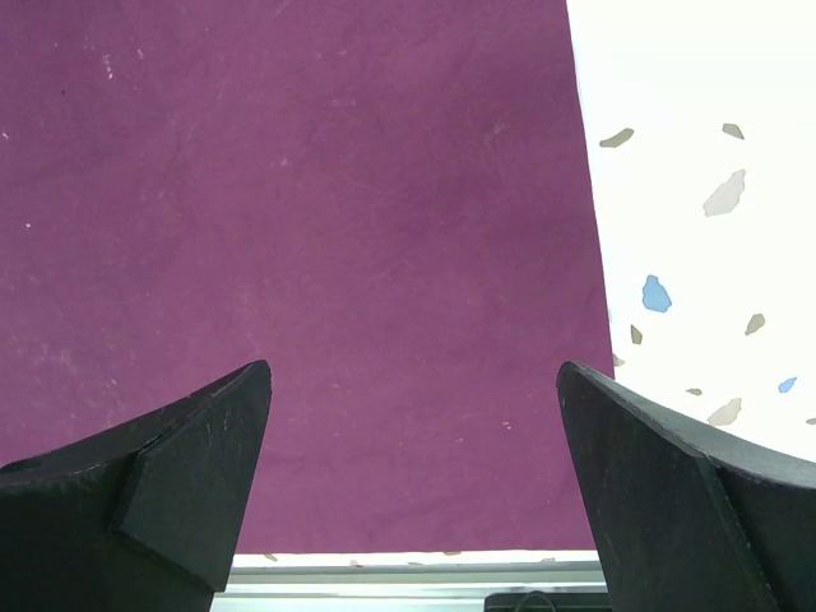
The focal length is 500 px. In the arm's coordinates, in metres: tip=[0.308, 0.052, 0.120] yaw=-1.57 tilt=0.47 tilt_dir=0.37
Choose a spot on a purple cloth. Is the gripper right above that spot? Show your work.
Purple cloth: at (333, 190)
Going straight down, the gripper lands at: (456, 255)
Gap right in the image ≈ -0.061 m
Gap up in the image ≈ 0.030 m
Image right, in the arm's axes = (cos(yaw), sin(yaw)) = (cos(-1.57), sin(-1.57)) = (0.001, -1.000)
Image up, in the arm's axes = (-sin(yaw), cos(yaw)) = (1.000, 0.001)
Move = gap right * image right + gap up * image up = -0.061 * (0.001, -1.000) + 0.030 * (1.000, 0.001) = (0.030, 0.061) m
Goal = tip + move = (0.308, 0.052) + (0.030, 0.061) = (0.338, 0.113) m
Length of the move = sqrt(0.030^2 + 0.061^2) = 0.068 m
Lined up (within 0.02 m)? 0.068 >= 0.02, so no
